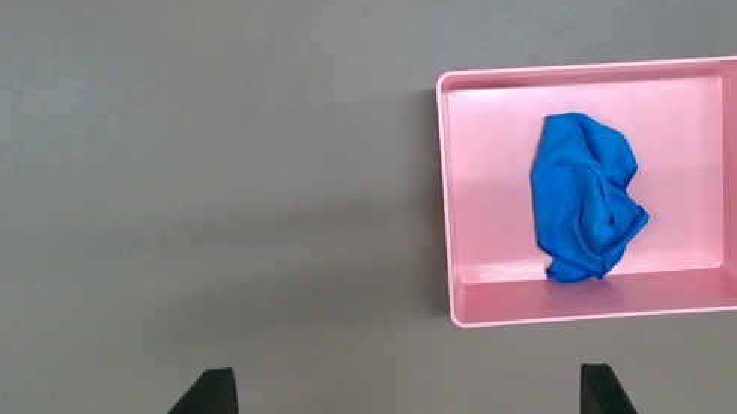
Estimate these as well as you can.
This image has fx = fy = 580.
is the cloth at pixel (587, 196) narrow enough for a gripper opening of 4.1 cm?
a) Yes
b) No

b) No

Should the cloth at pixel (587, 196) go left or right if it is to be horizontally centred in this photo?
a) left
b) right

a) left

